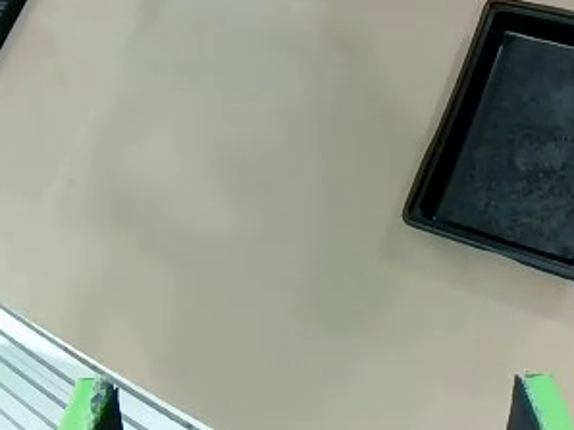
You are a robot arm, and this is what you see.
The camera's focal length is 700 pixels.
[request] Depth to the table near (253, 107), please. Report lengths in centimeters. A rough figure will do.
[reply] 60 centimeters
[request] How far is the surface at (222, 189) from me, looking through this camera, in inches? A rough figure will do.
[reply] 23 inches
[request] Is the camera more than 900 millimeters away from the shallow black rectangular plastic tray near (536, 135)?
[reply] no
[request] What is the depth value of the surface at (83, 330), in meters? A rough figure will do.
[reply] 0.61 meters
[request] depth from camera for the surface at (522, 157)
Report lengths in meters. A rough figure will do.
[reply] 0.47 meters
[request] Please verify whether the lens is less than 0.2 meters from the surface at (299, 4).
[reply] no
